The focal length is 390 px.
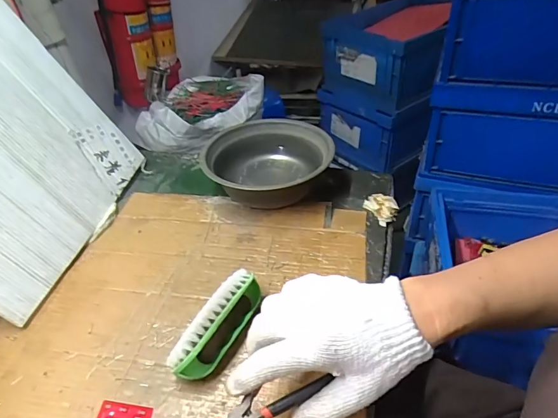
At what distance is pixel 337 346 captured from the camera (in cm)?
26.4

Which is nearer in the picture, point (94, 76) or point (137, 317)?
point (137, 317)

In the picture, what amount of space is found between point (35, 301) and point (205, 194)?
0.259 metres

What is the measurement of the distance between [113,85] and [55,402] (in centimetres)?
111.0

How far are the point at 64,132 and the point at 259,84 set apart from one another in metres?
0.656

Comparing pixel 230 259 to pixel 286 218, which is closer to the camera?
pixel 230 259

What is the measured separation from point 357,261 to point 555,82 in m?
0.613

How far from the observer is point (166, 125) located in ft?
3.070

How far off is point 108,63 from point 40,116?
778 millimetres

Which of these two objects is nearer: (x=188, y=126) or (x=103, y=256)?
(x=103, y=256)

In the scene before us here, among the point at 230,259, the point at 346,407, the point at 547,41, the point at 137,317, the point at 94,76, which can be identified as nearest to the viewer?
the point at 346,407

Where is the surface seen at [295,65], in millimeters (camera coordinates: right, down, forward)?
(85, -726, 1957)

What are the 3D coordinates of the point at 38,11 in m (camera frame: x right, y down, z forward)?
(-0.442, -0.363, 0.712)

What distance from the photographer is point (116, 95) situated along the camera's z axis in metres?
1.278

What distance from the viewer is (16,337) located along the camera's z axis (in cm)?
41.7

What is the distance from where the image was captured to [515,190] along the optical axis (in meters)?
0.881

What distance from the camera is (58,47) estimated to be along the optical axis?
773mm

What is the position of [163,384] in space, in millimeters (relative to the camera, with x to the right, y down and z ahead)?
(-110, 167, 368)

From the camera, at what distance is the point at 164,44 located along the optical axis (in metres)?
1.278

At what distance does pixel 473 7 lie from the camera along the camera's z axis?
2.322ft

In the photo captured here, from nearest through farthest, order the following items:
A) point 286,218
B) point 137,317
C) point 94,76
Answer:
1. point 137,317
2. point 286,218
3. point 94,76

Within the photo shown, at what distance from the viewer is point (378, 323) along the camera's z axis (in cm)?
27.3

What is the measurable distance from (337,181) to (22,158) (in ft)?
1.386
